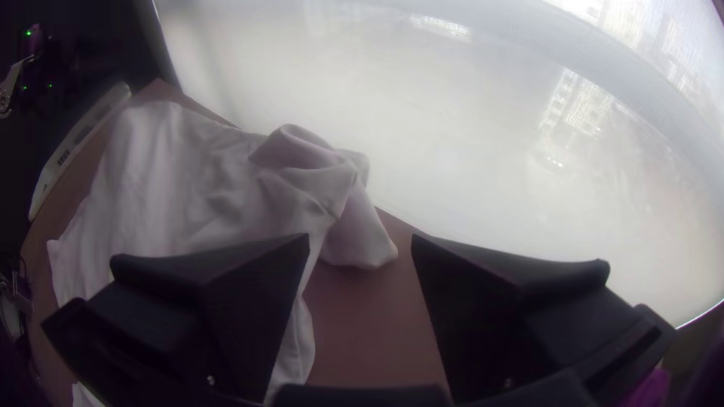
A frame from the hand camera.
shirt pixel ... (204, 188)
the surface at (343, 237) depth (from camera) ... 20 cm
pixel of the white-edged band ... White-edged band not found
